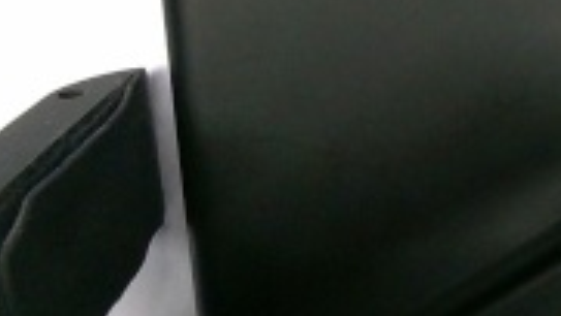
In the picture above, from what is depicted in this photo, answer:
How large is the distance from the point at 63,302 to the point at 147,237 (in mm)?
17

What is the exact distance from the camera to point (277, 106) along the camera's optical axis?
0.080 m

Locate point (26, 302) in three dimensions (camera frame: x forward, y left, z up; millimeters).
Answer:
(70, 23, -13)

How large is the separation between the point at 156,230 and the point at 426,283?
0.036 m

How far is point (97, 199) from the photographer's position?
0.080m

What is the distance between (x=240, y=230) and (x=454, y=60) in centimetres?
3.3

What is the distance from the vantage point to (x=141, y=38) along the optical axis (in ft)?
0.322

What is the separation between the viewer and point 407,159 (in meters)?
0.079

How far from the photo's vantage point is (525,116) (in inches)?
2.98

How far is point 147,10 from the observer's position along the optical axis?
0.097 metres

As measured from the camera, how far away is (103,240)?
3.21 inches

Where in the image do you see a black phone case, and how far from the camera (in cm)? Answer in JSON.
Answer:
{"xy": [454, 7], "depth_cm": 7.3}

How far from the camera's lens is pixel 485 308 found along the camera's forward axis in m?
0.081

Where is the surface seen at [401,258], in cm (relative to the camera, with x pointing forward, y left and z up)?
(8.3, -1.5, -1.2)

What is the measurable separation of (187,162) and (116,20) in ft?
0.085
